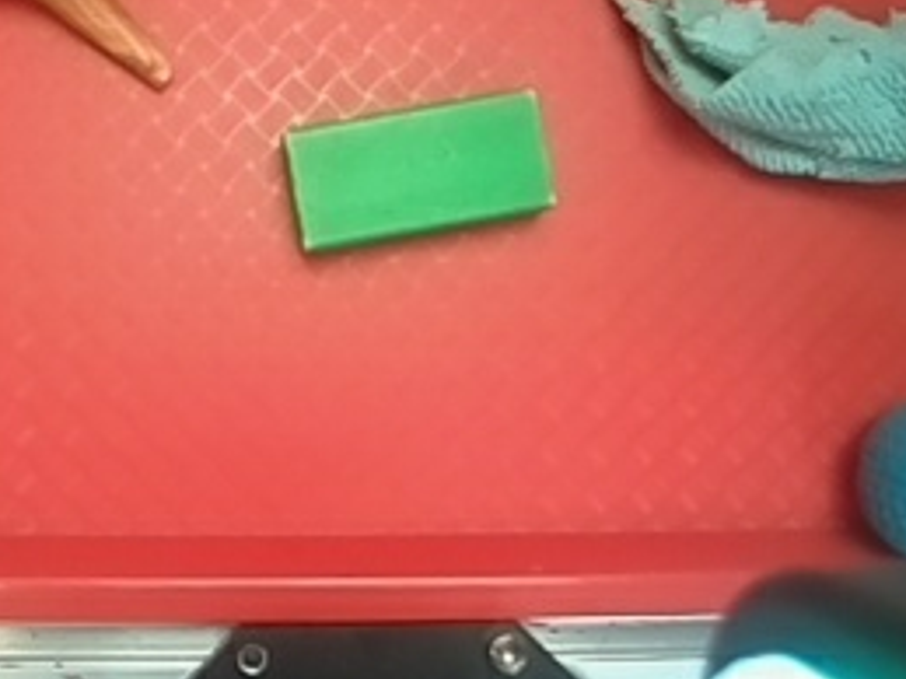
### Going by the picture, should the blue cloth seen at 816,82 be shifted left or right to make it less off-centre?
Left

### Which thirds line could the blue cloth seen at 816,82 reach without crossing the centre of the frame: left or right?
Right

